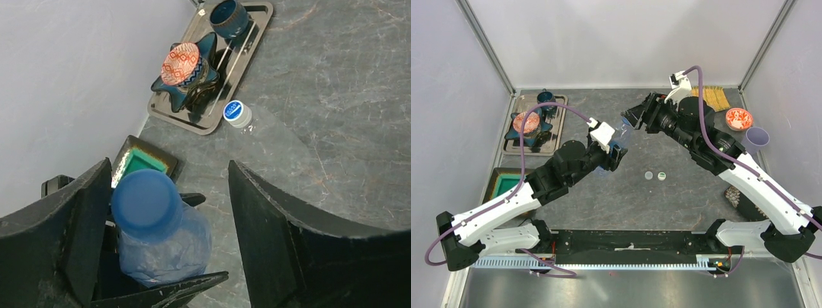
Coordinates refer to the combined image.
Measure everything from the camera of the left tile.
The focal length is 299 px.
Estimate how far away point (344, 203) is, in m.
0.443
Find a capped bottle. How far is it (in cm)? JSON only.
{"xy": [238, 113], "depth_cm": 36.9}
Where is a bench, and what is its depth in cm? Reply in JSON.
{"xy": [358, 56], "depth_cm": 51.5}
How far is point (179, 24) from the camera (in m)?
0.915
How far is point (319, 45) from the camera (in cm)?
57.2
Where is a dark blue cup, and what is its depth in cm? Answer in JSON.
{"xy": [227, 16], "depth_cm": 71.1}
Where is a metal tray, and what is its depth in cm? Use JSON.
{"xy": [255, 22], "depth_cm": 70.0}
